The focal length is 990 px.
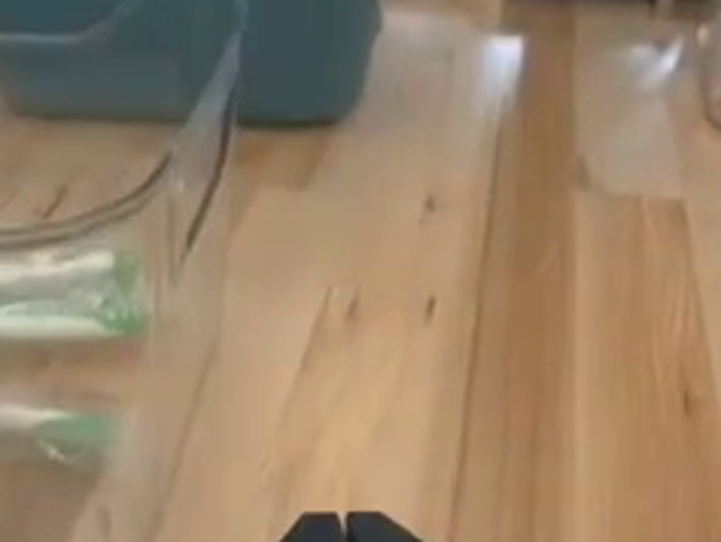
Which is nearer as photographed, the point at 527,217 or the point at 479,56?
the point at 527,217

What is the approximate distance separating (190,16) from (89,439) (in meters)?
0.23

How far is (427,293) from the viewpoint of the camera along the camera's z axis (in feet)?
1.19

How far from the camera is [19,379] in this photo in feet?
1.00

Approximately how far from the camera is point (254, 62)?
1.503 ft

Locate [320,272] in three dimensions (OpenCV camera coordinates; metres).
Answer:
(-0.016, 0.001, 0.371)

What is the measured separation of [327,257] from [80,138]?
156 millimetres

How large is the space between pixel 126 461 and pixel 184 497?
2.3 cm

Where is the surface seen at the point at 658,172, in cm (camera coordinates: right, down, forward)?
(12.9, -4.2, 45.3)

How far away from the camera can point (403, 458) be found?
28.7 cm

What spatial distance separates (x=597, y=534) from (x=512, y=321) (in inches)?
3.90

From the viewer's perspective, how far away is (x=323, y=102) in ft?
1.55

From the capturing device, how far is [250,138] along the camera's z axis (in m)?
0.47

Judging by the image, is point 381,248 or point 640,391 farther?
point 381,248

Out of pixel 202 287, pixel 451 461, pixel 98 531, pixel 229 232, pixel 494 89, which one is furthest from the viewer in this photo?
pixel 494 89

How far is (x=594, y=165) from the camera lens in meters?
0.46

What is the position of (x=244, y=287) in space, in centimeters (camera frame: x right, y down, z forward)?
(-4.3, 0.6, 35.9)

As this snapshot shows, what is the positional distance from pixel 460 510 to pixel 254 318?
109mm

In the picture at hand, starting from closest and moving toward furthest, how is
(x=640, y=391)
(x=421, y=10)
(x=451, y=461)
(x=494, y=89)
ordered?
(x=451, y=461) < (x=640, y=391) < (x=494, y=89) < (x=421, y=10)

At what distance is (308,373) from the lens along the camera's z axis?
12.52 inches

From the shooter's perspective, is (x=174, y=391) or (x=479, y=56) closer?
(x=174, y=391)

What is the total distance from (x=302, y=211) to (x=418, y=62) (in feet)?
0.59

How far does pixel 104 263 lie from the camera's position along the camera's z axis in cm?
35.4
